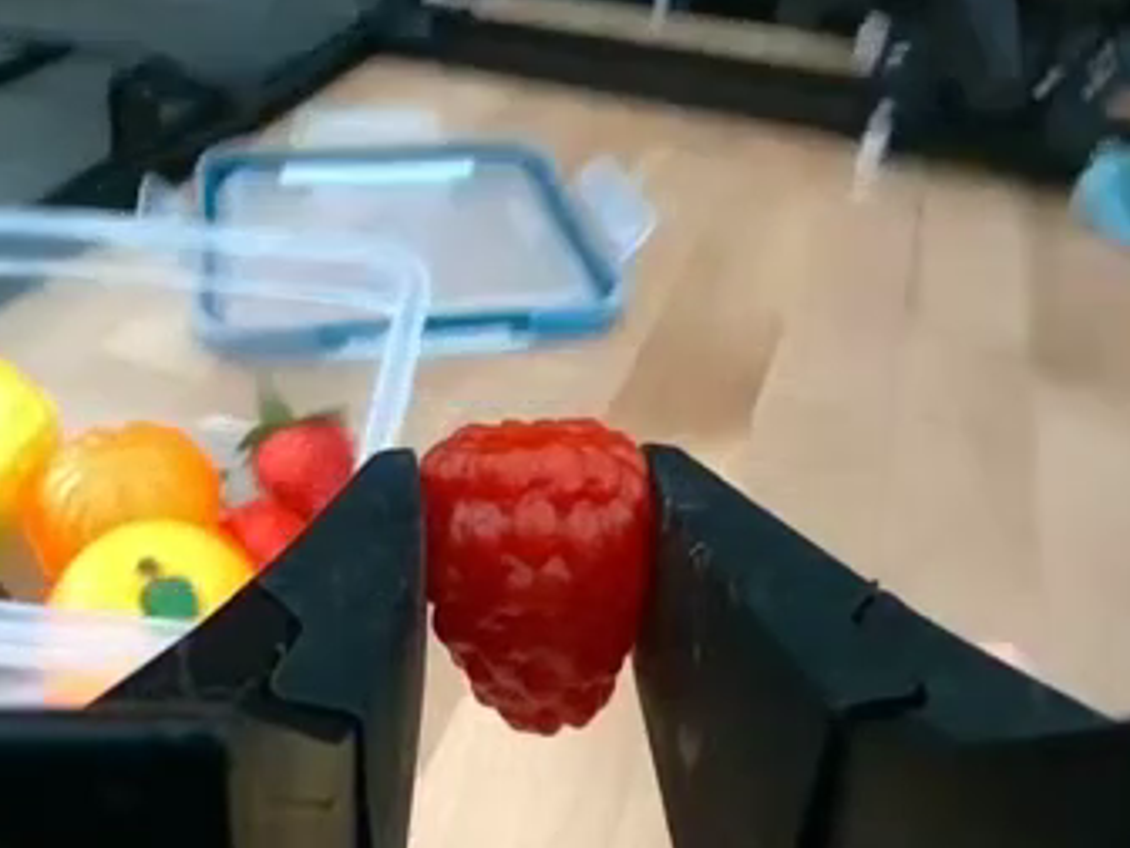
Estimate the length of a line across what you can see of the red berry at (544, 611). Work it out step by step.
Physical size ~ 2.8 cm
Endpoints: (533, 421), (552, 733)
Size in pixels = sqrt((552 - 533)**2 + (733 - 421)**2) = 313 px
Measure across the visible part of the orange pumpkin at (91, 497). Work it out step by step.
Physical size ~ 5.1 cm
Endpoints: (25, 519), (210, 458)
Size in pixels = sqrt((210 - 25)**2 + (519 - 458)**2) = 195 px
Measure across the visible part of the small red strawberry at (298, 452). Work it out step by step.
Physical size ~ 2.8 cm
Endpoints: (279, 503), (313, 415)
Size in pixels = sqrt((313 - 279)**2 + (503 - 415)**2) = 94 px
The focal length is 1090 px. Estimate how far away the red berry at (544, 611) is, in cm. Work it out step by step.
Depth = focal length * physical size / size in pixels = 1090 * 2.8 / 313 = 9.8 cm
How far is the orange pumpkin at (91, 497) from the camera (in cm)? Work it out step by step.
Depth = focal length * physical size / size in pixels = 1090 * 5.1 / 195 = 28.5 cm
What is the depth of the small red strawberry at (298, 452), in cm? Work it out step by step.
Depth = focal length * physical size / size in pixels = 1090 * 2.8 / 94 = 32.5 cm
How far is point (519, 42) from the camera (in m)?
0.694
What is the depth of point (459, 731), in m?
0.271
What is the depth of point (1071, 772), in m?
0.041
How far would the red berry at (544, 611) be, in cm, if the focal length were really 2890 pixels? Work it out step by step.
Depth = focal length * physical size / size in pixels = 2890 * 2.8 / 313 = 25.9 cm
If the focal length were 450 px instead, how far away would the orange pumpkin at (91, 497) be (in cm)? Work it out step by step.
Depth = focal length * physical size / size in pixels = 450 * 5.1 / 195 = 11.8 cm
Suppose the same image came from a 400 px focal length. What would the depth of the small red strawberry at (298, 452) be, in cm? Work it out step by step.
Depth = focal length * physical size / size in pixels = 400 * 2.8 / 94 = 11.9 cm
